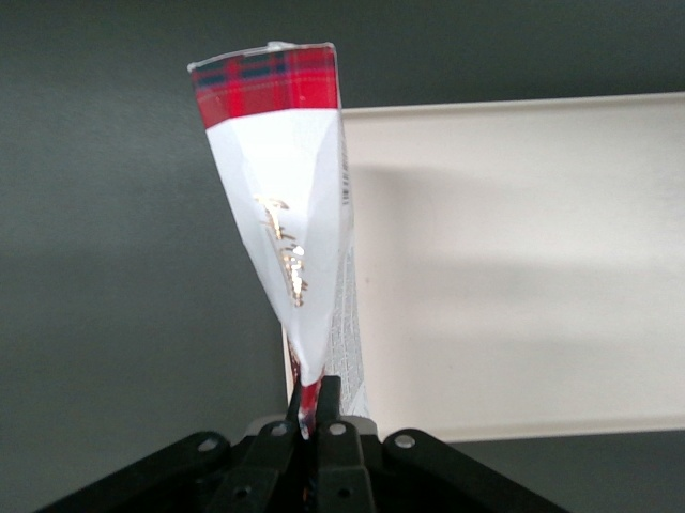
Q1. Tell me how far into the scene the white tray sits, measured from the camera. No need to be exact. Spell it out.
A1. three hundred thirty-two millimetres

